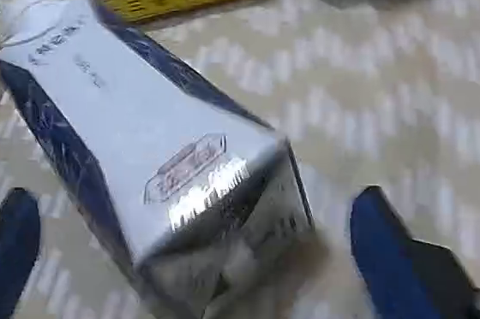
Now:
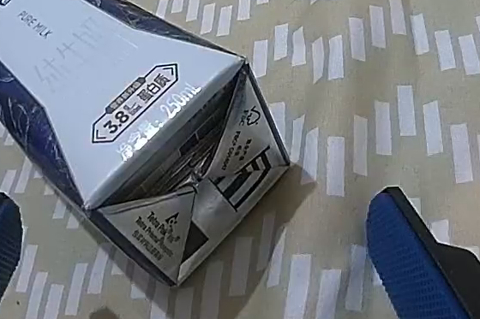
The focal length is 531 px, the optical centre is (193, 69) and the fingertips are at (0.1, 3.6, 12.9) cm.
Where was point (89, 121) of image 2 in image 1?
[142, 180]
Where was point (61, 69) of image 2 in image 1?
[115, 123]
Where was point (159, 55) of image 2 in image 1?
[208, 124]
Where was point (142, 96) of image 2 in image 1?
[192, 162]
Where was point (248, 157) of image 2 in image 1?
[277, 217]
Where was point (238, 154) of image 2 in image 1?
[269, 215]
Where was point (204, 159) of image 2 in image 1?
[239, 217]
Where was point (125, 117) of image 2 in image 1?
[176, 181]
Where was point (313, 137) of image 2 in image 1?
[338, 200]
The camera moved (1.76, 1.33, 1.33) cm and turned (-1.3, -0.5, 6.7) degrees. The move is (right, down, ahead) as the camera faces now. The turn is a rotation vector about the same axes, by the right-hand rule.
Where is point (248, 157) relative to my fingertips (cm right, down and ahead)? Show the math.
Match in image 1: (277, 217)
Lens distortion: too large to triangulate
Depth by eye ≈ 12.3 cm
Right of the camera = (x − centre x) × depth ÷ focal length = (248 − 193) × 12.3 ÷ 531 = 1.3 cm
Down from the camera = (y − centre y) × depth ÷ focal length = (157 − 69) × 12.3 ÷ 531 = 2.0 cm
Offset = (right, down, depth) − fingertips = (1.3, 2.0, 12.3) − (0.1, 3.6, 12.9) = (1.2, -1.6, -0.6) cm
If I closed now, would that point be between the fingertips? maybe
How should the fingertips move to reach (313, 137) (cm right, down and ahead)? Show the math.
Match in image 1: (338, 200)
Lens distortion: too large to triangulate
Depth by eye ≈ 14.1 cm
Right of the camera = (x − centre x) × depth ÷ focal length = (313 − 193) × 14.1 ÷ 531 = 3.2 cm
Down from the camera = (y − centre y) × depth ÷ focal length = (137 − 69) × 14.1 ÷ 531 = 1.8 cm
Offset = (right, down, depth) − fingertips = (3.2, 1.8, 14.1) − (0.1, 3.6, 12.9) = (3.1, -1.8, 1.2) cm
If I closed now, would that point be between the fingertips? no
